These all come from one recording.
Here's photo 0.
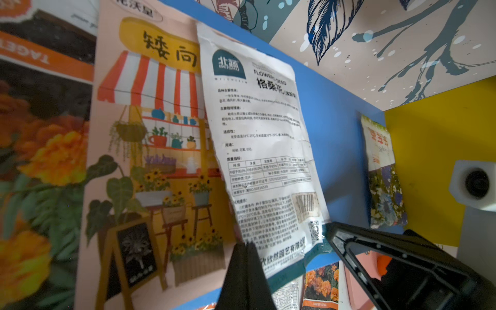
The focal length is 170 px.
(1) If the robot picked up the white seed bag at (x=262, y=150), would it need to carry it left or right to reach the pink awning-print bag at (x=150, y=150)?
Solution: left
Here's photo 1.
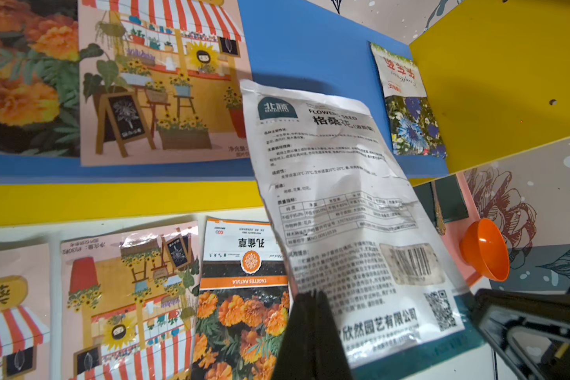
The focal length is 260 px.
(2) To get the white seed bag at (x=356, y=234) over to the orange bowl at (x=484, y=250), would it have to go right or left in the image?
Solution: right
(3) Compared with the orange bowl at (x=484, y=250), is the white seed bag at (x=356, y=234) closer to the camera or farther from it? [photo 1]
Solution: closer
